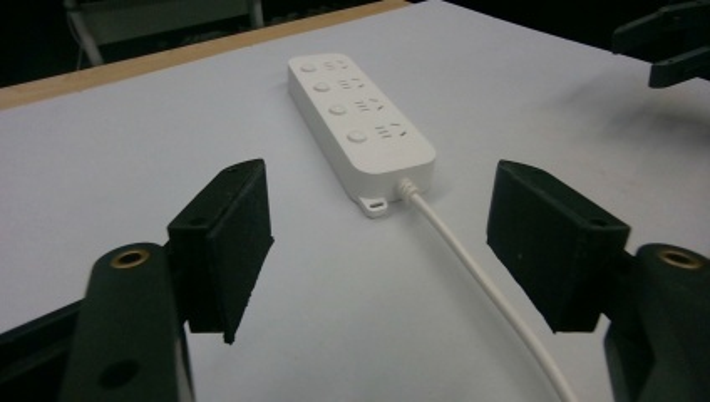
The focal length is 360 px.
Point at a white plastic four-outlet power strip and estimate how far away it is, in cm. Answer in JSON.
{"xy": [377, 151], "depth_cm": 26.8}
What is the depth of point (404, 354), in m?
0.190
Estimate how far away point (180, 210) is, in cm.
26.0
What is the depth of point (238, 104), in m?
0.371
